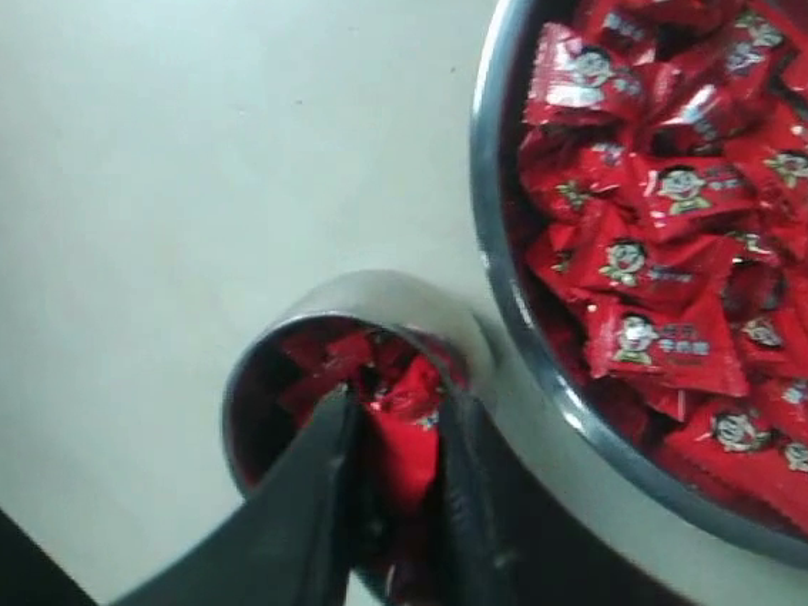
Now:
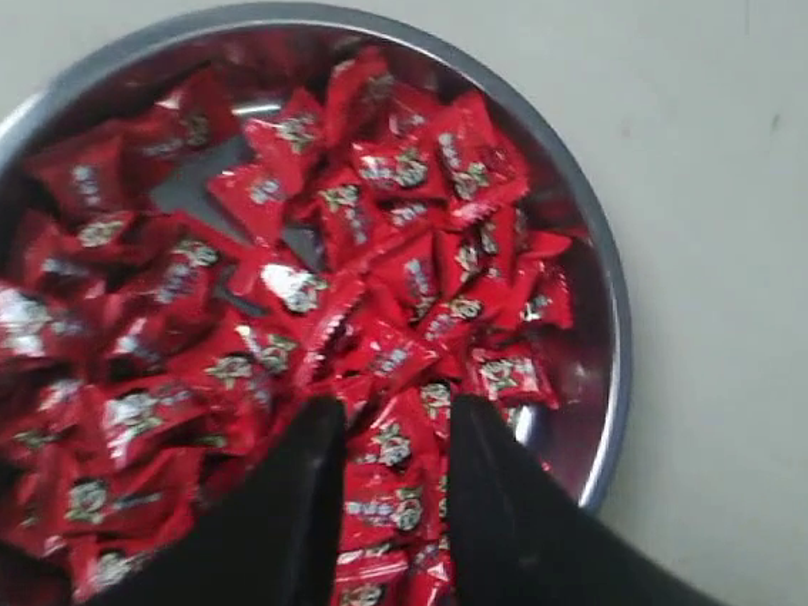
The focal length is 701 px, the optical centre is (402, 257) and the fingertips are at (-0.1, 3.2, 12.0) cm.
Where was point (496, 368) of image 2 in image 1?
out of view
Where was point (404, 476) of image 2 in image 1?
out of view
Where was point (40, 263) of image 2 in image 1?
[603, 17]
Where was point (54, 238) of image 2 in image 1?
out of view
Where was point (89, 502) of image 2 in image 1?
[627, 263]
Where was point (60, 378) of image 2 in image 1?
[604, 141]
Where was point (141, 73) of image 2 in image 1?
out of view
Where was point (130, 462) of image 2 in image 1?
[671, 236]
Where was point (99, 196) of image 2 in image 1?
out of view
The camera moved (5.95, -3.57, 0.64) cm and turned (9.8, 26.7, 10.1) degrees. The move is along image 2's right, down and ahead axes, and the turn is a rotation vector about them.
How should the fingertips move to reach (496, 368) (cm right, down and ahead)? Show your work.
Match in image 1: out of view, so can't triangulate
Depth ≈ 26.7 cm
Right of the camera = (x - centre x) × depth / focal length = (496 - 402) × 26.7 / 701 = 3.6 cm
Down from the camera = (y - centre y) × depth / focal length = (368 - 257) × 26.7 / 701 = 4.2 cm
Offset = (right, down, depth) - fingertips = (3.6, 4.2, 26.7) - (-0.1, 3.2, 12.0) = (3.7, 1.0, 14.7) cm
If I closed now, would that point be between the fingertips? no
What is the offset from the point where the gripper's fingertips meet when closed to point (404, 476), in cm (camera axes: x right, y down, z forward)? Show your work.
Match in image 1: out of view, so can't triangulate
Depth ≈ 24.7 cm
Right of the camera = (x - centre x) × depth / focal length = (404 - 402) × 24.7 / 701 = 0.1 cm
Down from the camera = (y - centre y) × depth / focal length = (476 - 257) × 24.7 / 701 = 7.7 cm
Offset = (right, down, depth) - fingertips = (0.1, 7.7, 24.7) - (-0.1, 3.2, 12.0) = (0.2, 4.5, 12.7) cm
If I closed now, would that point be between the fingertips? no
